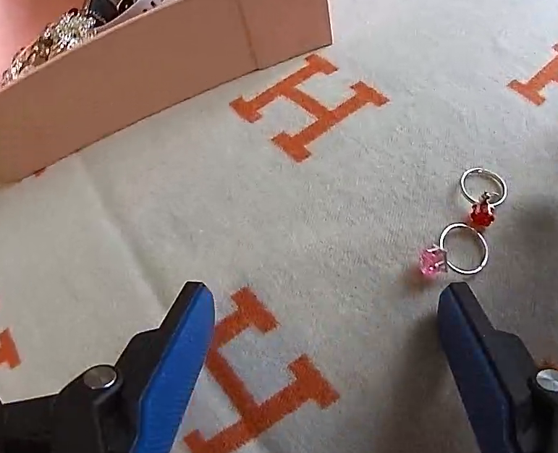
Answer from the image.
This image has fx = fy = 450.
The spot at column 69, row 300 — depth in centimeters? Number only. 14.9
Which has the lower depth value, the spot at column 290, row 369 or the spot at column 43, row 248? spot at column 290, row 369
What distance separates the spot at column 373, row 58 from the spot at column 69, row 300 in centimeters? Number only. 15.6
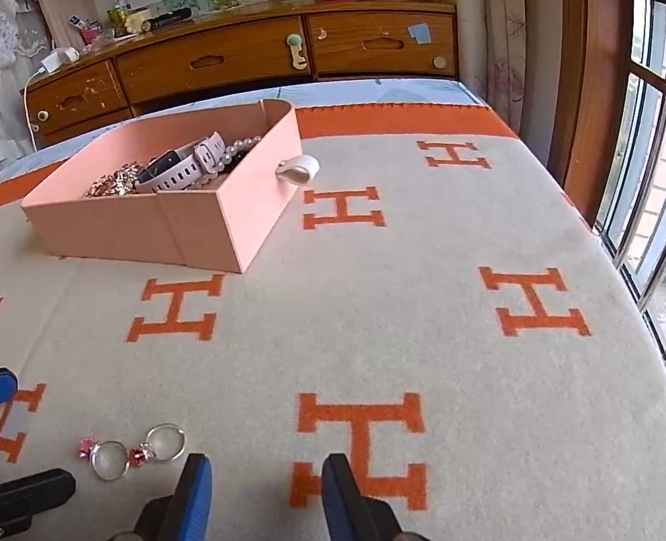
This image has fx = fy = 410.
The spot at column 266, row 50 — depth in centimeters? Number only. 87.7
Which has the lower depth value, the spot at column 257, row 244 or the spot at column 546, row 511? spot at column 546, row 511
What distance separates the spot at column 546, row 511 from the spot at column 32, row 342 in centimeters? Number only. 26.1
